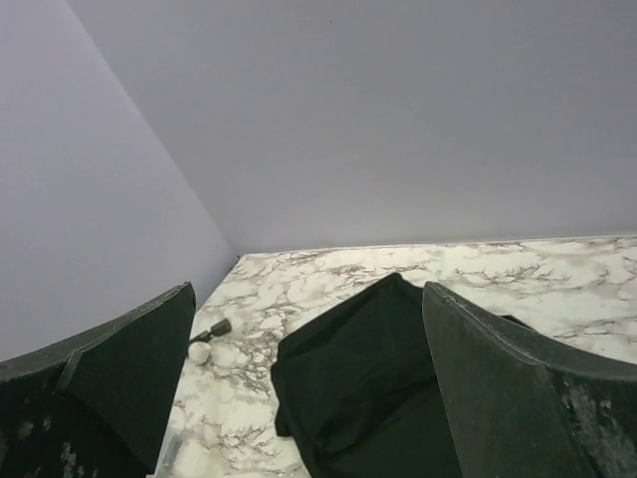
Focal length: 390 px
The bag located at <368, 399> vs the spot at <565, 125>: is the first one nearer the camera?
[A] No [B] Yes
[B] Yes
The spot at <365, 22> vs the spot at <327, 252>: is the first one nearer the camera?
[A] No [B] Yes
[B] Yes
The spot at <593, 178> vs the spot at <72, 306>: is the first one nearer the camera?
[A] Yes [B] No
[A] Yes
